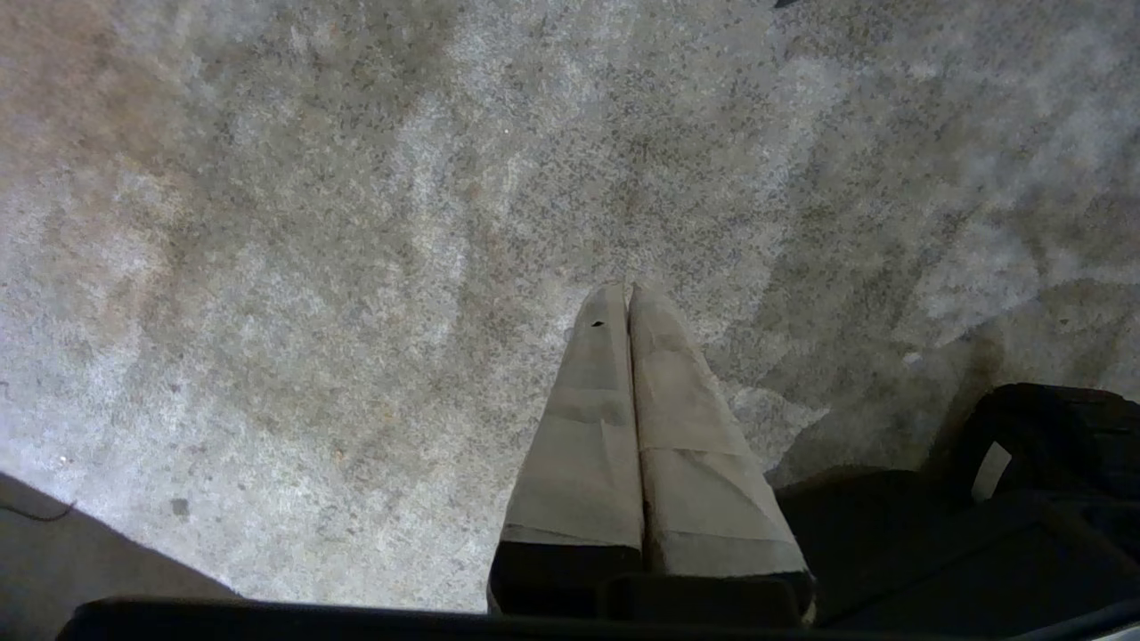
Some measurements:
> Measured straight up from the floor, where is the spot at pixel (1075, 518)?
18cm
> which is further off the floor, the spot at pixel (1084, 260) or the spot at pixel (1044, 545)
the spot at pixel (1044, 545)
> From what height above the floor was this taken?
42cm
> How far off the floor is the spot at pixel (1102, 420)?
8cm
